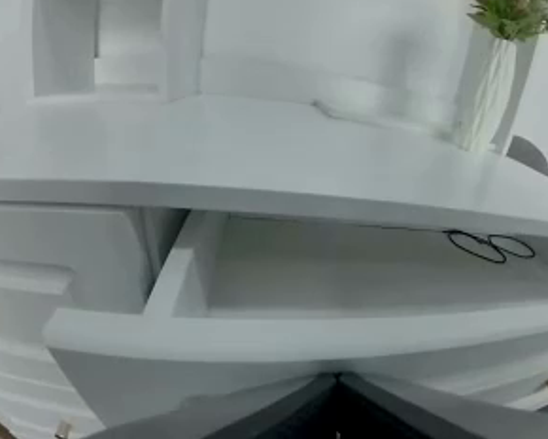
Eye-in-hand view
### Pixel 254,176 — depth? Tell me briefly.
It's about 7.2 in away.

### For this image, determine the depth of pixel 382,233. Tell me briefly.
Depth: 15.0 in.

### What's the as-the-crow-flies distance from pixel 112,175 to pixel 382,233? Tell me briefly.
About 13.0 in apart.

